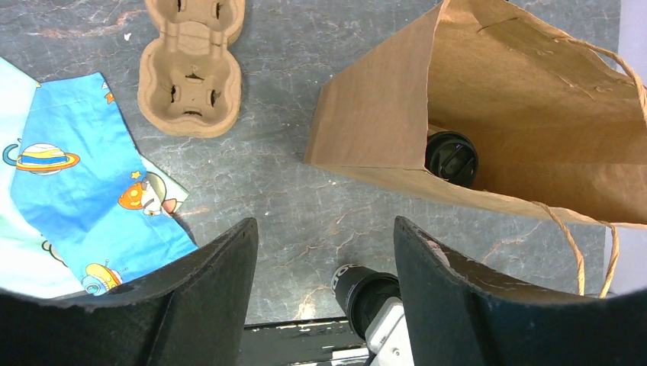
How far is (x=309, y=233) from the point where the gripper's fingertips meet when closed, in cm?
35.3

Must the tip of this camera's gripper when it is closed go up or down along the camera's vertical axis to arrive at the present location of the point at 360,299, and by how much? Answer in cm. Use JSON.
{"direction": "down", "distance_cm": 12.0}

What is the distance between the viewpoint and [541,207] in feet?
0.762

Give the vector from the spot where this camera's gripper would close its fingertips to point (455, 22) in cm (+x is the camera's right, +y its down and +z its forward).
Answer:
(10.0, -14.4, 10.6)

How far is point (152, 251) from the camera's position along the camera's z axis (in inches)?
16.00

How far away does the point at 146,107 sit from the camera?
348 millimetres

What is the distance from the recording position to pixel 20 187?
370 millimetres

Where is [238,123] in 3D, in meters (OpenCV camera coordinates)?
(-0.126, -0.084, 0.459)

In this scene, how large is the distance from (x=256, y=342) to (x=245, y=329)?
26mm

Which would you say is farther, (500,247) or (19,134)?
(500,247)

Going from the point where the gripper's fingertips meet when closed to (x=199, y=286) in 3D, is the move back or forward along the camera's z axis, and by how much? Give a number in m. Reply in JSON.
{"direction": "back", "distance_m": 0.067}

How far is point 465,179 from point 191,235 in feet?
1.224

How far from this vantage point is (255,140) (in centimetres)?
46.7

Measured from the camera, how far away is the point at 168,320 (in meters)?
0.066

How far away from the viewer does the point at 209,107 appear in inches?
16.10

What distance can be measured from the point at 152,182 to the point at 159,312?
406 millimetres

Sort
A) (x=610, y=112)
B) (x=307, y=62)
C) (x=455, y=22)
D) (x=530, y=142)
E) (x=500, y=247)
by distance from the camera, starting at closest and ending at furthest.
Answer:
(x=455, y=22), (x=610, y=112), (x=530, y=142), (x=307, y=62), (x=500, y=247)

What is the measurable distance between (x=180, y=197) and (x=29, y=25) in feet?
0.850

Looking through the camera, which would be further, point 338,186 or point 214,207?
point 338,186

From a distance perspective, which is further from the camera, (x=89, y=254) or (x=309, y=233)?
(x=309, y=233)

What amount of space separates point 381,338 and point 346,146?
17.8 cm

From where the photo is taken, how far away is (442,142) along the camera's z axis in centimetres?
41.3

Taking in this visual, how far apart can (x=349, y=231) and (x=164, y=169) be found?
0.912 ft

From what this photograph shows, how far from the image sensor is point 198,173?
0.445 m

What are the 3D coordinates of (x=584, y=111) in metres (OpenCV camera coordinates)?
(0.262, -0.074, 0.335)

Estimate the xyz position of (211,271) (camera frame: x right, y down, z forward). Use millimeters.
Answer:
(-32, 24, 90)

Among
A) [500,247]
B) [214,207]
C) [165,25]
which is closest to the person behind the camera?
[165,25]
